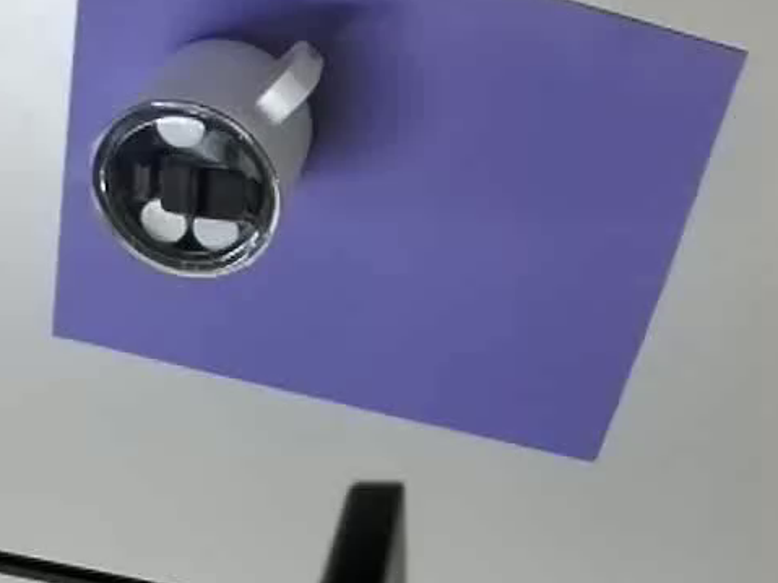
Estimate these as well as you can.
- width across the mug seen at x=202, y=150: 8 cm
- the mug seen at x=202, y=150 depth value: 54 cm
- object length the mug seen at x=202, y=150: 12 cm
